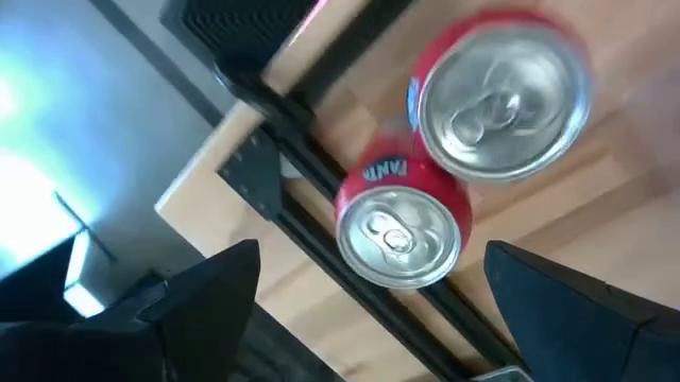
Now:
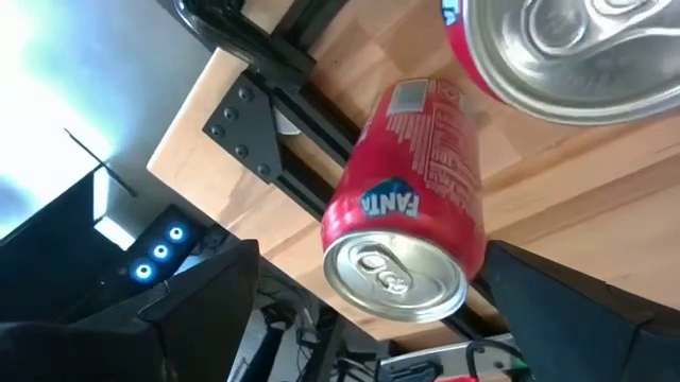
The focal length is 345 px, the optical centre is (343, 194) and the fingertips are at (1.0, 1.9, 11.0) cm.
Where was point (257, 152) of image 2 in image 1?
[261, 191]
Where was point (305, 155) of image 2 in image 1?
[301, 198]
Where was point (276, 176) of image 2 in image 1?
[276, 213]
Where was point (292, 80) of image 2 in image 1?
[297, 129]
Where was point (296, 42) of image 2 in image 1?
[301, 102]
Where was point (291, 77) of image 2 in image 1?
[296, 128]
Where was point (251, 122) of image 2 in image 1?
[259, 165]
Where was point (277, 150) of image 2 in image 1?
[279, 190]
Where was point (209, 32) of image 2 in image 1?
[238, 90]
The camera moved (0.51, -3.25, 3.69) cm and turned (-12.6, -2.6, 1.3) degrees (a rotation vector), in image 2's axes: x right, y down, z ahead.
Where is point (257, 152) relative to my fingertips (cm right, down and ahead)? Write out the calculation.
In image 1: (261, 191)
Lens distortion: small
Corrected for the turn = (261, 191) rotated by (12.6, 2.6, -1.3) degrees = (275, 116)
Parallax in y = 116 - 152 = -36 px
Pixels from centre = 116 - 194 = -78 px
Depth = (focal length · move down - pixels from centre · move ahead) / parallax = (345 · (-3.25) - (-78) · 3.69) / (-36) = (-1121.25 - (-287.82)) / (-36) = -833.43 / (-36) = 23.2 cm
Right of the camera = (x - centre x) · depth / focal length = (257 - 343) · 23.2 / 345 = -5.8 cm
Down from the camera = (y - centre y) · depth / focal length = (152 - 194) · 23.2 / 345 = -2.8 cm
From the fingertips = (right, down, depth) - fingertips = (-5.8, -2.8, 23.2) - (1.0, 1.9, 11.0) = (-6.8, -4.7, 12.2) cm
Between the fingers? no
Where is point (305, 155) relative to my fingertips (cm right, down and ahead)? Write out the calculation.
In image 1: (301, 198)
Lens distortion: small
Corrected for the turn = (301, 198) rotated by (12.6, 2.6, -1.3) degrees = (315, 122)
Parallax in y = 122 - 155 = -33 px
Pixels from centre = 122 - 194 = -72 px
Depth = (focal length · move down - pixels from centre · move ahead) / parallax = (345 · (-3.25) - (-72) · 3.69) / (-33) = (-1121.25 - (-265.68)) / (-33) = -855.57 / (-33) = 25.9 cm
Right of the camera = (x - centre x) · depth / focal length = (305 - 343) · 25.9 / 345 = -2.9 cm
Down from the camera = (y - centre y) · depth / focal length = (155 - 194) · 25.9 / 345 = -2.9 cm
From the fingertips = (right, down, depth) - fingertips = (-2.9, -2.9, 25.9) - (1.0, 1.9, 11.0) = (-3.9, -4.8, 14.9) cm
Between the fingers? no
